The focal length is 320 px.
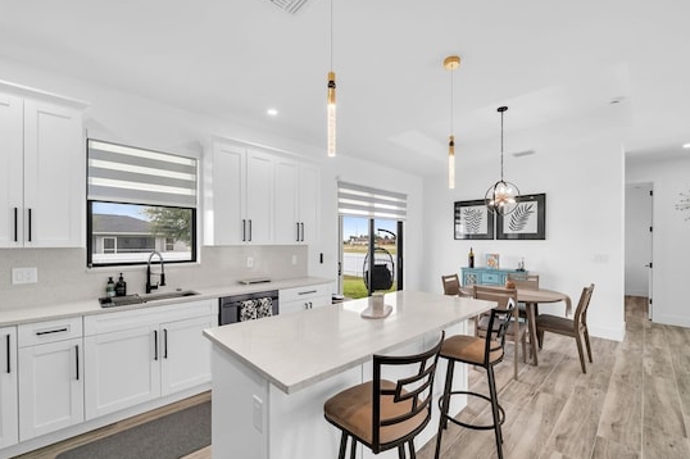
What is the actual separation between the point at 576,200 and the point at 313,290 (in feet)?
13.3

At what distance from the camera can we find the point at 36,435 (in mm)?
2191

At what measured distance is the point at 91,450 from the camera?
2218 millimetres

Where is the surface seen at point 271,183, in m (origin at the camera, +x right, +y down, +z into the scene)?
(-0.83, -0.52, 3.72)

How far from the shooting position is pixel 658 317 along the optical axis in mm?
4843

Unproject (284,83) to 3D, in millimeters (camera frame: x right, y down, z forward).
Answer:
(-508, -1245, 2790)

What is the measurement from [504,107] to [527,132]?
3.92 feet

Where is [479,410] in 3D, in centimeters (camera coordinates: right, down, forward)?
(112, 150, 252)

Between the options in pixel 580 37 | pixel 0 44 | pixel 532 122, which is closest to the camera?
pixel 580 37

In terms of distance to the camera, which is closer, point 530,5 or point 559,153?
point 530,5

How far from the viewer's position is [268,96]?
10.0 ft

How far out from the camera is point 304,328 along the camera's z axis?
5.95 feet

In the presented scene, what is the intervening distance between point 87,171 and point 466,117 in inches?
158

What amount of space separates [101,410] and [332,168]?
3604 millimetres

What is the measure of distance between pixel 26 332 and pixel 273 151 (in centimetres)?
252

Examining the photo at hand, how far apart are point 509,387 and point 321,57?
3320mm

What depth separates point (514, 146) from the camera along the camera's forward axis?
15.5ft

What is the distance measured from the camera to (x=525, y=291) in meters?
3.82

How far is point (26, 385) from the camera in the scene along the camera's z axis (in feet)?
7.10

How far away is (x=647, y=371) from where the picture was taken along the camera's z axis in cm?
315

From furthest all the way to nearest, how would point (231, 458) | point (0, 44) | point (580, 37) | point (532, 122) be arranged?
point (532, 122), point (0, 44), point (580, 37), point (231, 458)

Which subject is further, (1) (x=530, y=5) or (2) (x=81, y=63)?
(2) (x=81, y=63)

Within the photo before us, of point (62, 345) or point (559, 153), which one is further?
point (559, 153)
